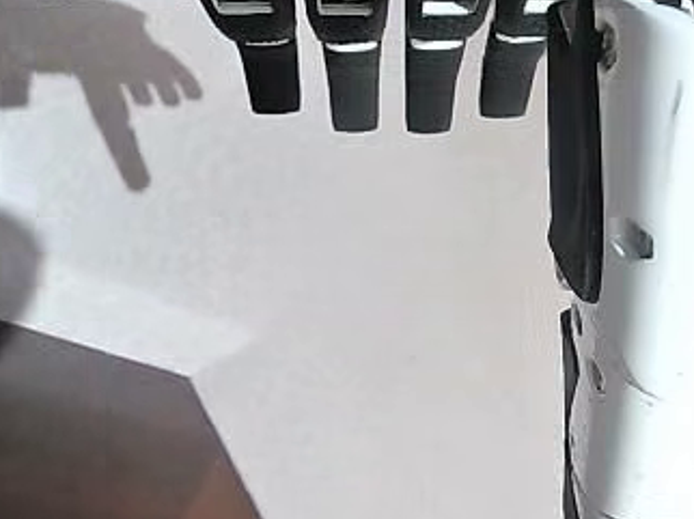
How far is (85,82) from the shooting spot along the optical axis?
0.568m

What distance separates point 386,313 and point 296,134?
22.2 centimetres

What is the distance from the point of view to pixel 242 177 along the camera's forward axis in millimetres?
649

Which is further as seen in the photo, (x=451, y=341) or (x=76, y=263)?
(x=451, y=341)

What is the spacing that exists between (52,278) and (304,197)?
0.755 feet

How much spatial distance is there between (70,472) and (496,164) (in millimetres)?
553

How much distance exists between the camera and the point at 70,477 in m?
0.427

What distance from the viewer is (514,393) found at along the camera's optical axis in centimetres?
89.2

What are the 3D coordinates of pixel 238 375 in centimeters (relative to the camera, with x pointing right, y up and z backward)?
(-10.2, -10.8, -69.0)

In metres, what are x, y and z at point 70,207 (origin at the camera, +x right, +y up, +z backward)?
(-0.223, 0.043, -0.583)

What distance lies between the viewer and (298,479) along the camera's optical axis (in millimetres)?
750

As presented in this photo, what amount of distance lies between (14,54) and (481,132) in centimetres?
47.6

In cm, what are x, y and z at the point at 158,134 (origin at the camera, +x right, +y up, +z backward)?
(-16.1, 10.8, -60.4)

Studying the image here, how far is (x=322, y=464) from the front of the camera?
0.761 m

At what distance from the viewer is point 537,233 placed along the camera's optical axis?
859 mm

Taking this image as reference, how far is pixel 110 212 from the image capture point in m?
0.599

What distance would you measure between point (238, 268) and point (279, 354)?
0.328 feet

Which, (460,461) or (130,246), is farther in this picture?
(460,461)

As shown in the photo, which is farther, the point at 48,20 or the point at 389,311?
the point at 389,311

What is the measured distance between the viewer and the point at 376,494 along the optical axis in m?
0.807

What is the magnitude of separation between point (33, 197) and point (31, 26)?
13.2 cm
